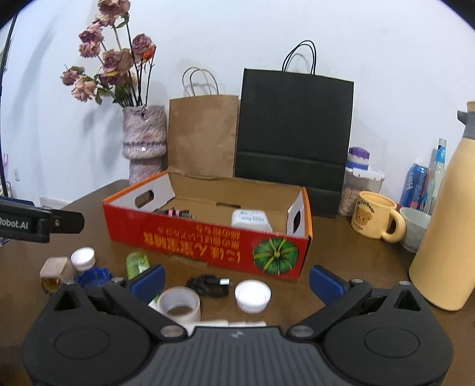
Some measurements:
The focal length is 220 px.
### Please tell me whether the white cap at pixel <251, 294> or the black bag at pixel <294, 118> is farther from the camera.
the black bag

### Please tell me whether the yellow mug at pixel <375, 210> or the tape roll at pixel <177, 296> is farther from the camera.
the yellow mug

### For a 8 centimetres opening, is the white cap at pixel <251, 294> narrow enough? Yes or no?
yes

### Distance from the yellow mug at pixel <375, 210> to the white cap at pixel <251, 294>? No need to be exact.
13 inches

